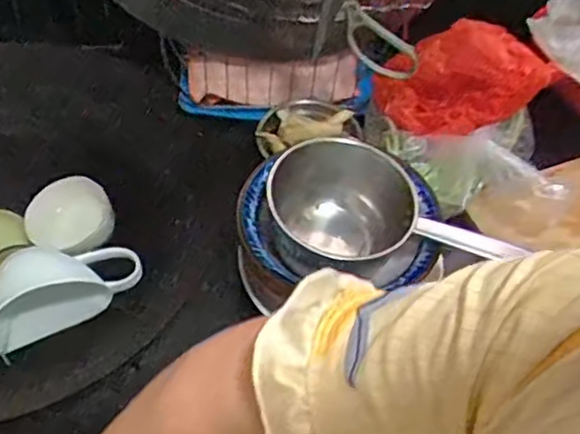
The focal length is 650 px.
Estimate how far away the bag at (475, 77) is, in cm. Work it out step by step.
Opposite edges: (396, 127), (514, 35)
True size ≈ 16.6 cm
Size in the image = √((514 - 396)² + (127 - 35)²) = 150 px
Depth = focal length × true size / size in the image = 650 × 16.6 / 150 = 71.9 cm
